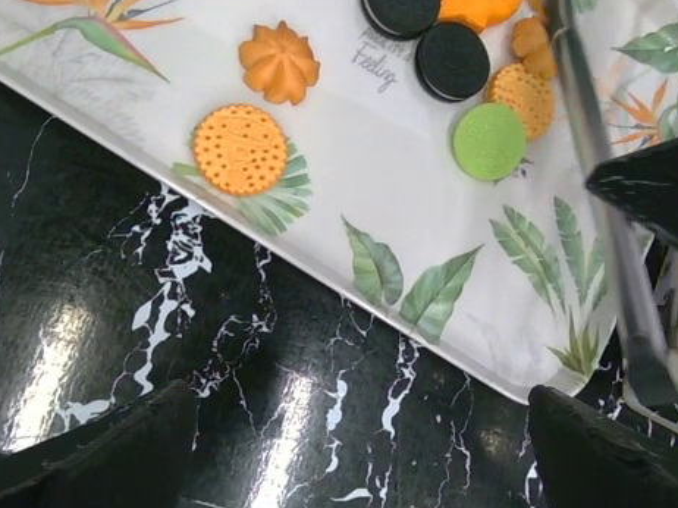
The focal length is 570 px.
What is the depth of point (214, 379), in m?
0.301
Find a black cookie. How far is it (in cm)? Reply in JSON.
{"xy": [401, 0], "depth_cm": 32.1}
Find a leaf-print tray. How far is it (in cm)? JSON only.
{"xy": [485, 270], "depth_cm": 35.0}
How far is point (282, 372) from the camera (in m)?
0.313
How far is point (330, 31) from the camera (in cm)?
31.9
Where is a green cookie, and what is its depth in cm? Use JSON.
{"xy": [489, 143], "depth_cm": 33.7}
